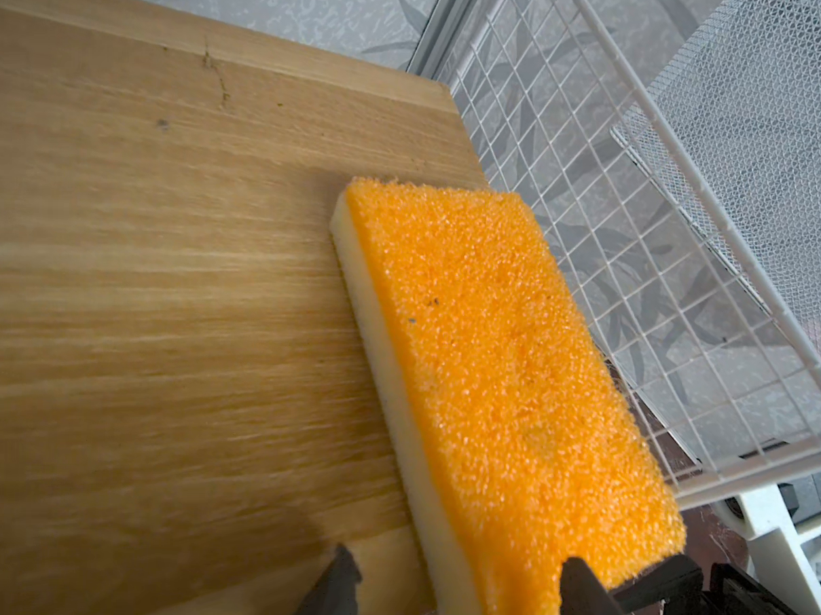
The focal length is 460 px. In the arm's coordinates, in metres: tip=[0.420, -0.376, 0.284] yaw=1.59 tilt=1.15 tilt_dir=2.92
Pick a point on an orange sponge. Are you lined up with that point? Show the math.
Orange sponge: pixel (530, 474)
Going straight down, the gripper lands at: (447, 588)
Error right in the image ~ 0.017 m
Error up in the image ~ 0.023 m
Image right, in the arm's axes = (cos(yaw), sin(yaw)) = (cos(1.59), sin(1.59)) = (-0.019, 1.000)
Image up, in the arm's axes = (-sin(yaw), cos(yaw)) = (-1.000, -0.019)
Move = error right * image right + error up * image up = 0.017 * (-0.019, 1.000) + 0.023 * (-1.000, -0.019) = (-0.023, 0.017) m
Goal = tip + move = (0.420, -0.376) + (-0.023, 0.017) = (0.397, -0.359) m
Distance to move = sqrt((-0.023)**2 + 0.017**2) = 0.029 m
Lined up (within 0.02 m)? 0.029 >= 0.02, so no
